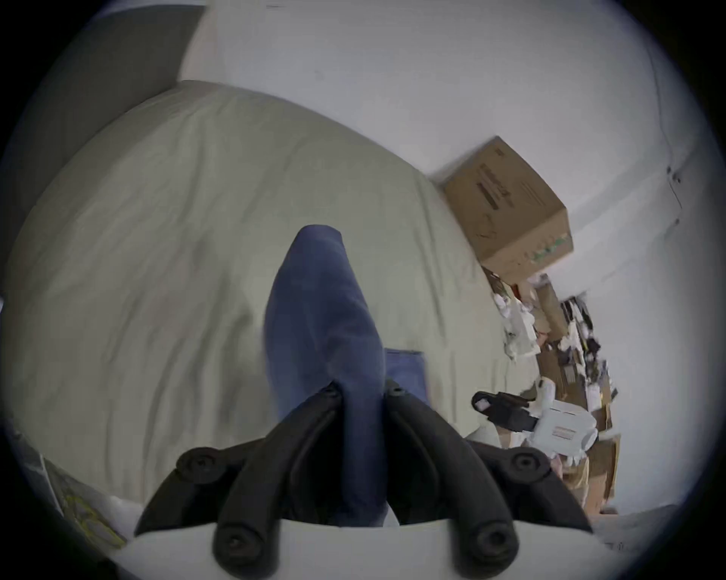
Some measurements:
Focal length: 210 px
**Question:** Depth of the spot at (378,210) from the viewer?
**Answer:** 578 millimeters

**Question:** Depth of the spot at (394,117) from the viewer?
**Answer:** 779 millimeters

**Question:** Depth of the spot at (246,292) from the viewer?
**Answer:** 271 millimeters

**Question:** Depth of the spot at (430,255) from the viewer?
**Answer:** 639 millimeters

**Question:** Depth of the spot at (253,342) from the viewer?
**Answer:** 248 millimeters

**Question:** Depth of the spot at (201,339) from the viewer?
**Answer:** 208 millimeters

